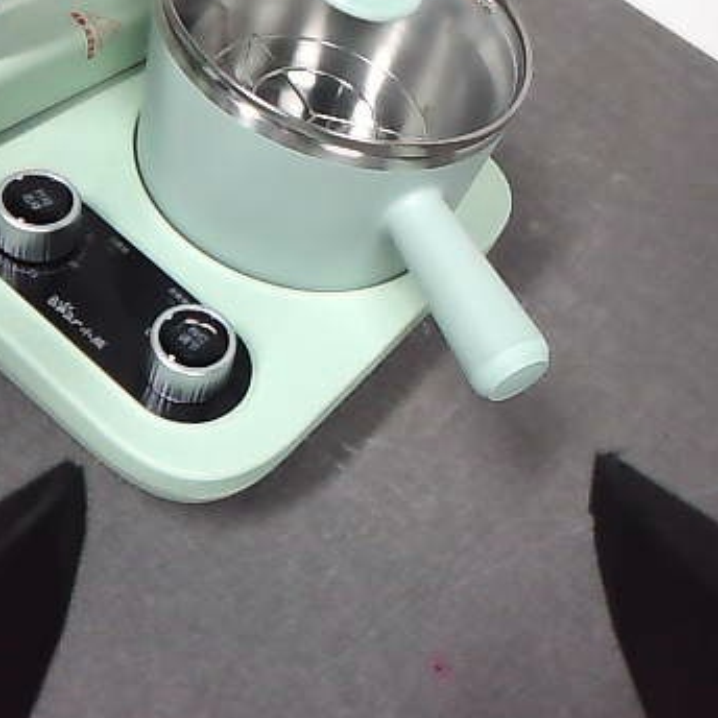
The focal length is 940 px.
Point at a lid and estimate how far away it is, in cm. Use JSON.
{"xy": [337, 28], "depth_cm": 38.6}
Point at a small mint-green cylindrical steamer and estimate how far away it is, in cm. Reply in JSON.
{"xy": [276, 147], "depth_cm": 34.2}
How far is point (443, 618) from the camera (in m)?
0.39
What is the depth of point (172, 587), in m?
0.37
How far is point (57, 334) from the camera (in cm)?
35.5
